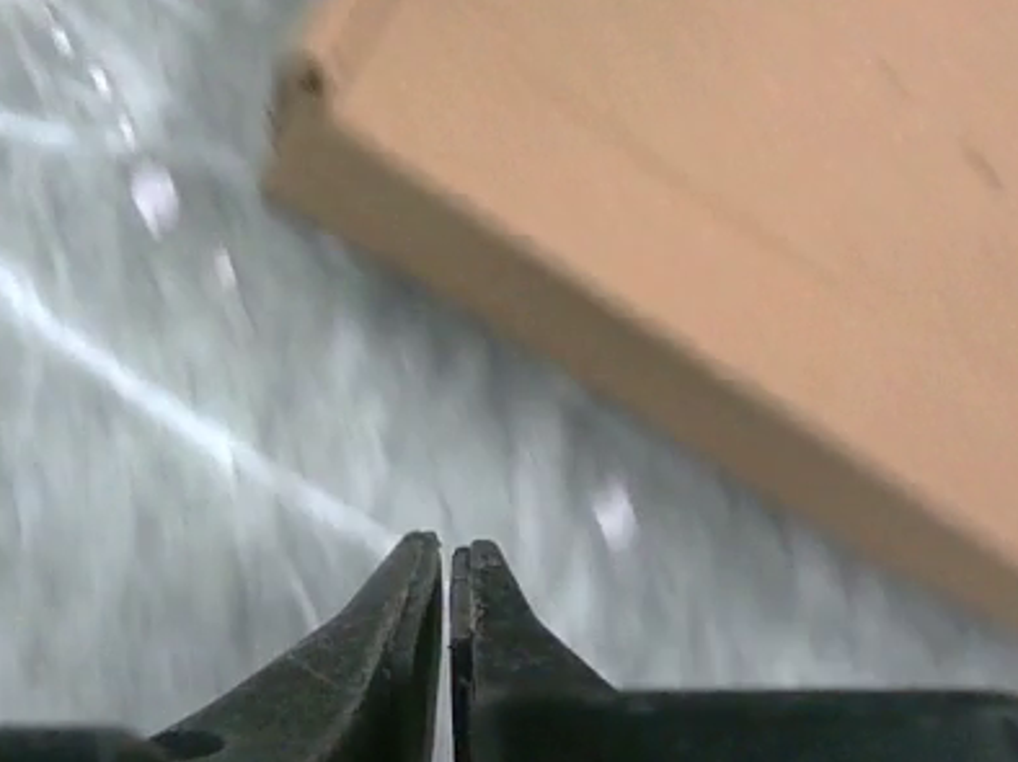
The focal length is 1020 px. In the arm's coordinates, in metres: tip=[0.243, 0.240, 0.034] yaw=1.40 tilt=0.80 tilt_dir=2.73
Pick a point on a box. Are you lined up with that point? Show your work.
Box: pixel (866, 143)
Going straight down, the gripper lands at: (432, 515)
Error right in the picture ~ 0.046 m
Error up in the picture ~ 0.056 m
Picture right, in the arm's axes = (cos(yaw), sin(yaw)) = (cos(1.40), sin(1.40)) = (0.170, 0.985)
Picture up, in the arm's axes = (-sin(yaw), cos(yaw)) = (-0.985, 0.170)
Move = error right * picture right + error up * picture up = 0.046 * (0.170, 0.985) + 0.056 * (-0.985, 0.170) = (-0.047, 0.055) m
New position = tip + move = (0.243, 0.240) + (-0.047, 0.055) = (0.196, 0.295) m
Distance to move = sqrt((-0.047)**2 + 0.055**2) = 0.072 m
Lined up (within 0.02 m)? 0.072 >= 0.02, so no
